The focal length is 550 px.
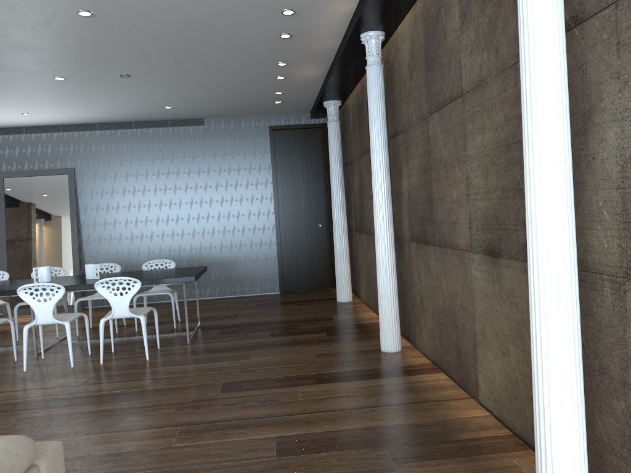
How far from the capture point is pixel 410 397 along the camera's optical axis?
3.78m

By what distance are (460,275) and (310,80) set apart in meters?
4.04

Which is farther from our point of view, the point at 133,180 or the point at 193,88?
the point at 133,180

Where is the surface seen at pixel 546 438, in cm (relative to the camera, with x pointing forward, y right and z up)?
(208, 88, -77)

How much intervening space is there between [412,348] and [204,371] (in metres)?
1.91

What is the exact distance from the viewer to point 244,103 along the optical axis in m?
8.10

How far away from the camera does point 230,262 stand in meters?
9.14

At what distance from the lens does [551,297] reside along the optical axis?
2.03 metres

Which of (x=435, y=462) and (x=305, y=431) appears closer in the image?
(x=435, y=462)

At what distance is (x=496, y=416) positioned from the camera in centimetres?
330

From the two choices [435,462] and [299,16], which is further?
[299,16]

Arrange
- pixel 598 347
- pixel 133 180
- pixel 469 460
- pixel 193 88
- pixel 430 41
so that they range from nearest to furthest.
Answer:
pixel 598 347 < pixel 469 460 < pixel 430 41 < pixel 193 88 < pixel 133 180

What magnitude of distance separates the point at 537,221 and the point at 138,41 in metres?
4.25

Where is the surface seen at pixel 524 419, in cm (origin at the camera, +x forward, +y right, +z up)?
(293, 112, -98)

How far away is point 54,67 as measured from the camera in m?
5.67

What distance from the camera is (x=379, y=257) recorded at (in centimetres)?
498

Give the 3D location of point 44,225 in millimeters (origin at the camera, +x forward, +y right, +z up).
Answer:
(8745, -4344, 182)

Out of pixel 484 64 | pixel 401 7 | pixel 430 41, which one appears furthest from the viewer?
pixel 401 7

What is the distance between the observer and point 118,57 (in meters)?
5.48

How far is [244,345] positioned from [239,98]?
373 centimetres

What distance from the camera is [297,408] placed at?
372 centimetres

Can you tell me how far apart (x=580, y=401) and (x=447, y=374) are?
2191mm

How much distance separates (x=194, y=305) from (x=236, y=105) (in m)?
3.14
